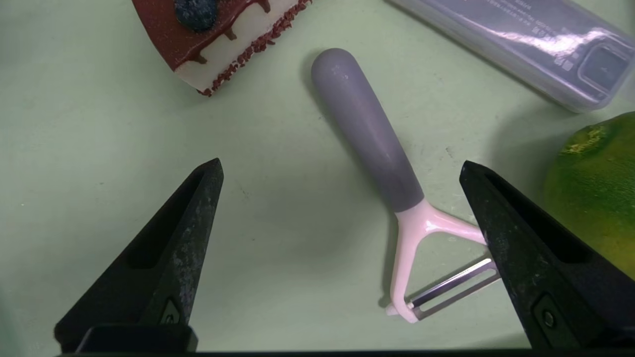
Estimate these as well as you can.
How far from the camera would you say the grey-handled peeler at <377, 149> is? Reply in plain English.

It's roughly 15.2 centimetres from the lens.

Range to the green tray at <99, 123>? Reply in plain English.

Looks like 17.5 centimetres.

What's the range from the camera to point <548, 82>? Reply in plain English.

Point <548, 82> sits about 15.0 centimetres away.

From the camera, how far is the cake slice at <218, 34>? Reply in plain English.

I'd estimate 12.7 centimetres.

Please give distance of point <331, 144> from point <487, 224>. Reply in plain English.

Close to 8.9 centimetres.

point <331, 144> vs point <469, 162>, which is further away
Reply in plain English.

The farther one is point <331, 144>.

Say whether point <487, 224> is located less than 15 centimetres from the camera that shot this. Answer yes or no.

Yes.

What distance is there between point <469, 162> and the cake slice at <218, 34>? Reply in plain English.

approx 10.9 centimetres

